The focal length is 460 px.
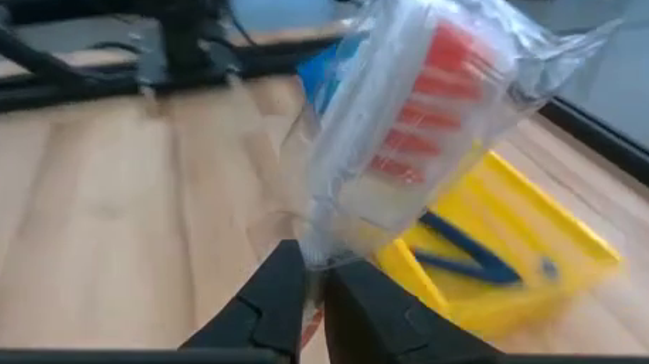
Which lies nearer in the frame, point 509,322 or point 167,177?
point 509,322

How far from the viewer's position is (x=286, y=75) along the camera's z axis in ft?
1.955

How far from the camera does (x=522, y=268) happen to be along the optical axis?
0.329 meters

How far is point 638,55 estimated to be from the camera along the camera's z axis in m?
2.795

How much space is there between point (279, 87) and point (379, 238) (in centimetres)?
49.3

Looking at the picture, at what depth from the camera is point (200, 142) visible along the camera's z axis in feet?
1.519

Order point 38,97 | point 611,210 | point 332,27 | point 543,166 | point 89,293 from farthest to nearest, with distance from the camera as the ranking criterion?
point 332,27 → point 38,97 → point 543,166 → point 611,210 → point 89,293

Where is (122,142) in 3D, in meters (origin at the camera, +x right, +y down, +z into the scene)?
(-0.210, -0.041, 0.459)

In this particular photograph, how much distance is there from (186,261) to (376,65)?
28.3 centimetres

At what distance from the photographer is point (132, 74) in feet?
1.803

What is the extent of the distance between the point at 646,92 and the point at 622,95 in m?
0.119

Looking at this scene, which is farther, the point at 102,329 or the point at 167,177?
the point at 167,177

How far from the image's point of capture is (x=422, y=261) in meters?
0.321

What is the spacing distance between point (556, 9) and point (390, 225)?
4.013 meters

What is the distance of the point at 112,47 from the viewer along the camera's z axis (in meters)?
0.662

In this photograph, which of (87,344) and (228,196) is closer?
(87,344)

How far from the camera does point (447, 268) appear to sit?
31.1 cm

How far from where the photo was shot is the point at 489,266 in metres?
0.316

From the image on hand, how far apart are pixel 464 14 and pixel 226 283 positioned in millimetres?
272

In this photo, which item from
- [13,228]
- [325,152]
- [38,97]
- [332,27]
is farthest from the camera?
[332,27]

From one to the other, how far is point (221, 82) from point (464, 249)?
36.5 centimetres

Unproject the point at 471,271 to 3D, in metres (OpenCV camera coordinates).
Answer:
(0.092, 0.057, 0.303)

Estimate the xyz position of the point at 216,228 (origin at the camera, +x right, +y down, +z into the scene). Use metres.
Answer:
(-0.086, 0.037, 0.359)
